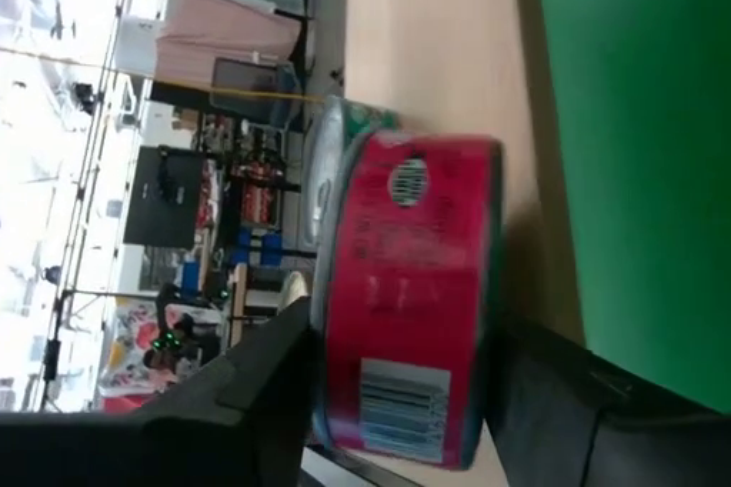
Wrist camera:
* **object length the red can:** 6.5 centimetres
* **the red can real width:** 3.3 centimetres
